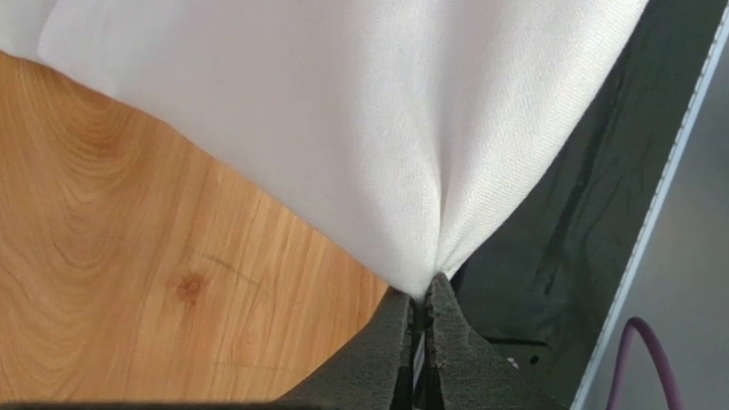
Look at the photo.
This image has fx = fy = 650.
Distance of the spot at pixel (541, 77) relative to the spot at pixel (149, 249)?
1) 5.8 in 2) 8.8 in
2

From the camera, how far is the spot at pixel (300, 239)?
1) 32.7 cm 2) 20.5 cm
1

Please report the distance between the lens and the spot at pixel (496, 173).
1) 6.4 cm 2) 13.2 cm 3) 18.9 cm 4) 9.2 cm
2

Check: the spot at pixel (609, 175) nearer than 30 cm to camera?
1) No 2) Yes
1

